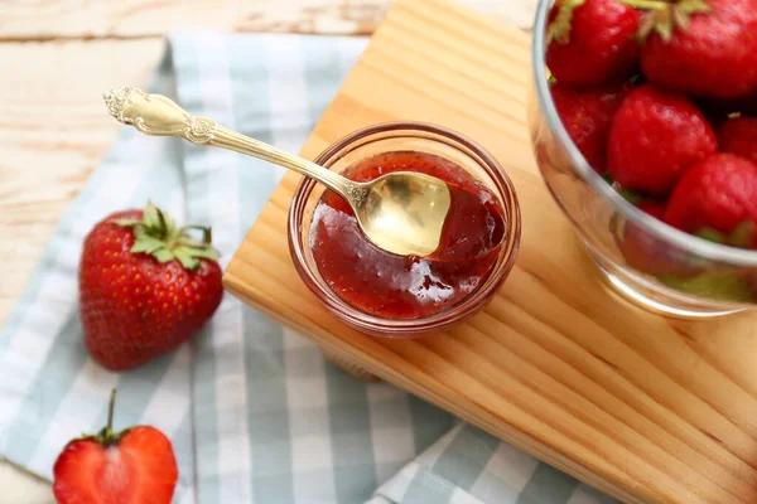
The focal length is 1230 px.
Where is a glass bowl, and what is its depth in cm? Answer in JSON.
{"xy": [404, 143], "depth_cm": 41.0}
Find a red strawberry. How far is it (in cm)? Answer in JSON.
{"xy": [144, 287], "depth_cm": 44.4}
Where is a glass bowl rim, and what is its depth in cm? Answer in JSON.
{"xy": [433, 318], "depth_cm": 37.1}
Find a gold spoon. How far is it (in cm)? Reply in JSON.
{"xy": [371, 203], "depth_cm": 38.8}
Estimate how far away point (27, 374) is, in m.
0.472
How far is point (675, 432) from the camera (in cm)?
38.0
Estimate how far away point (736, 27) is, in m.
0.315
